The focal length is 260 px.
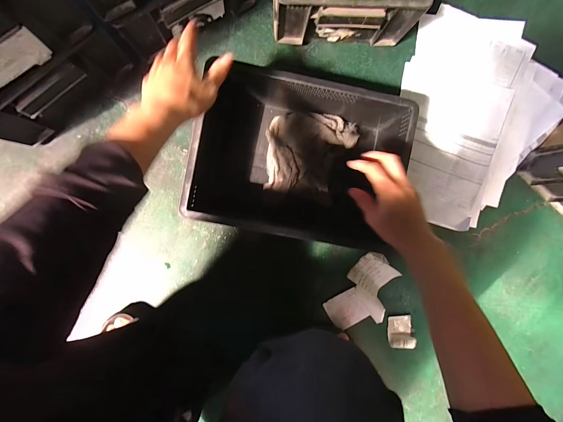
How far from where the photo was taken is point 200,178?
0.493 metres

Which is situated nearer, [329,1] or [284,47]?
[329,1]

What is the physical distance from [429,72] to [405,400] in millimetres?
678

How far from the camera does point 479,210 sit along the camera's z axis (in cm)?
53.5

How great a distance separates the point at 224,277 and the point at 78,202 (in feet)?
1.169

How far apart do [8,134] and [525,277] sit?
3.277 feet

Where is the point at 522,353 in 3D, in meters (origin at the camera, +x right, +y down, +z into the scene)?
(0.514, 0.303, 0.564)

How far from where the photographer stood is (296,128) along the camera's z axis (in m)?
0.493

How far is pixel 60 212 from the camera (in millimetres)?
176

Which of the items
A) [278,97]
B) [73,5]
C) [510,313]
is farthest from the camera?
[510,313]

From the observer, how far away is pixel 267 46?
0.514 metres

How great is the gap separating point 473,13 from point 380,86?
0.237m

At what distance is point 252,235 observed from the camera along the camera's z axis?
527 millimetres

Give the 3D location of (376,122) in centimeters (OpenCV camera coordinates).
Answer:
(18.4, -17.1, 51.4)

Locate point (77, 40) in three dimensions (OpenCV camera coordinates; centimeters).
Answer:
(-29.1, -24.4, 37.7)

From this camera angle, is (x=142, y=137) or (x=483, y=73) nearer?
(x=142, y=137)

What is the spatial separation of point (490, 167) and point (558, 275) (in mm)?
284

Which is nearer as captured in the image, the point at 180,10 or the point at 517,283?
the point at 180,10

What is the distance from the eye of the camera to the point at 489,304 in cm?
55.5

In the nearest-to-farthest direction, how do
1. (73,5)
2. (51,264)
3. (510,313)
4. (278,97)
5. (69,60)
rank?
(51,264) → (73,5) → (69,60) → (278,97) → (510,313)

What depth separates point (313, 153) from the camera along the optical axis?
0.493m

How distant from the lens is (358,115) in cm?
49.9

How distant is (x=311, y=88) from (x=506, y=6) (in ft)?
1.607
